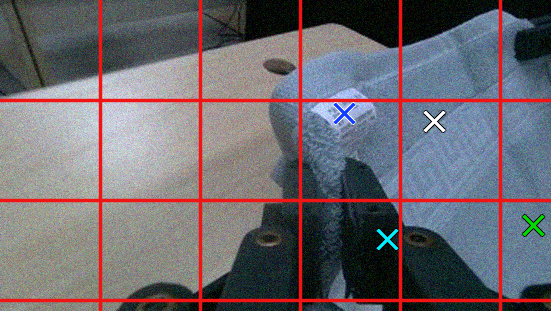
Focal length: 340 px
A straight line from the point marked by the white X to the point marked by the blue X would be 11.8 cm long.
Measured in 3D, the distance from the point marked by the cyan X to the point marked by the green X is 26.3 cm.
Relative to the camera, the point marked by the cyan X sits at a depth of 7.0 cm.
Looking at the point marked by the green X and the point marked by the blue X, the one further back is the point marked by the green X.
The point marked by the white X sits 20.9 cm from the camera.
